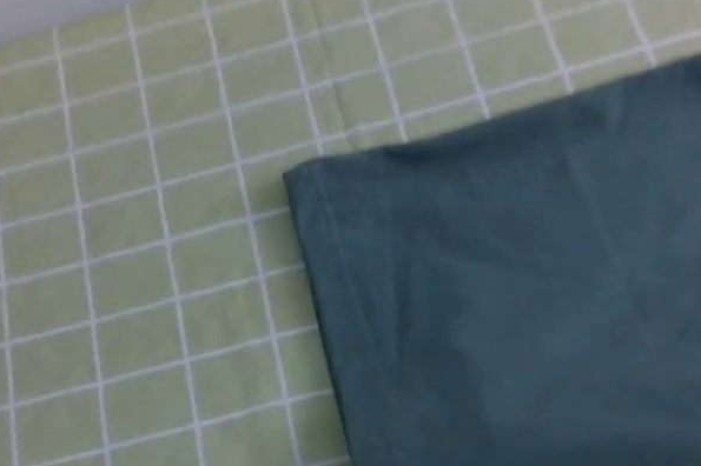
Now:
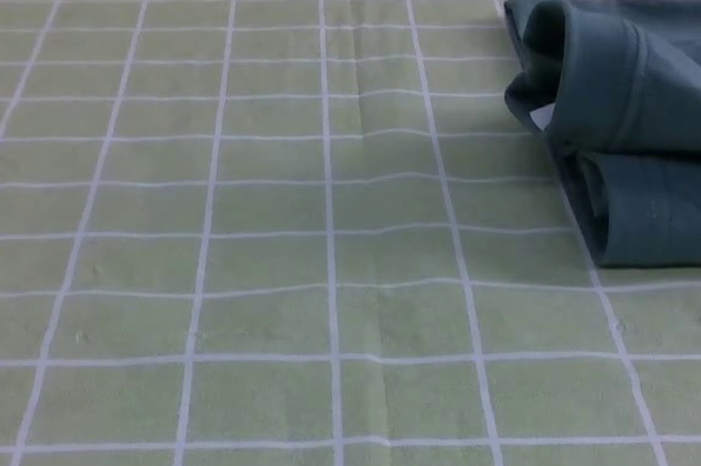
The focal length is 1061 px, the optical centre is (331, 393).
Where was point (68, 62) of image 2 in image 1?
[123, 317]
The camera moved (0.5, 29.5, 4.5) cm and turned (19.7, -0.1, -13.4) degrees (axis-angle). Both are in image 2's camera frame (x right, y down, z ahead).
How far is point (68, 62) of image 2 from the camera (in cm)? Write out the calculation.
In image 1: (123, 317)
Lens distortion: small
Without the rotation = (123, 317) rotated by (-19.7, 0.1, 13.4) degrees = (100, 637)
Parallax in y = 637 - 62 = 575 px
Pixels from centre = 637 - 393 = 244 px
Depth = (focal length × move down - pixels from centre × move ahead) / parallax = (1061 × 29.5 - 244 × 4.5) / 575 = (31299.5 - 1098) / 575 = 30201.5 / 575 = 52.5 cm
